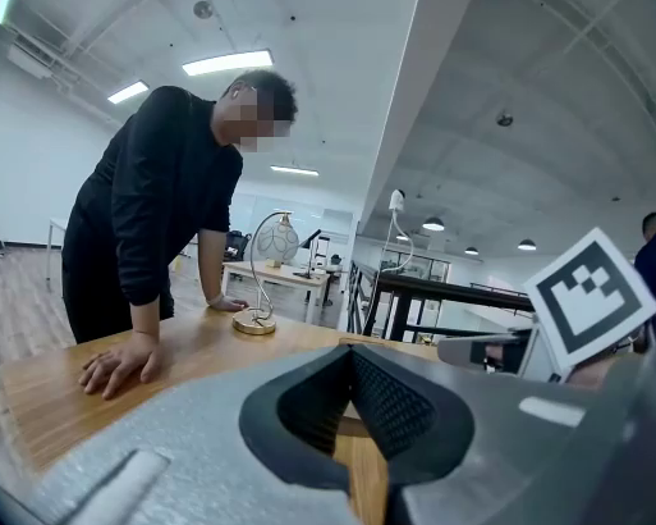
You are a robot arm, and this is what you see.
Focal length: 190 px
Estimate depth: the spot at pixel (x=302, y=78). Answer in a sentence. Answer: The spot at pixel (x=302, y=78) lies at roughly 231.6 cm from the camera.
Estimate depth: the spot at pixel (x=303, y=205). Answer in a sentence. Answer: The spot at pixel (x=303, y=205) lies at roughly 520.8 cm from the camera.
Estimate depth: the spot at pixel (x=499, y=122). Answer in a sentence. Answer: The spot at pixel (x=499, y=122) lies at roughly 132.3 cm from the camera.
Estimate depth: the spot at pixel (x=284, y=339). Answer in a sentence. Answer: The spot at pixel (x=284, y=339) lies at roughly 60.9 cm from the camera.
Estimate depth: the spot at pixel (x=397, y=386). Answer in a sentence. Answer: The spot at pixel (x=397, y=386) lies at roughly 6.9 cm from the camera.
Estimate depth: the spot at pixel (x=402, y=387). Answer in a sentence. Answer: The spot at pixel (x=402, y=387) lies at roughly 6.7 cm from the camera.
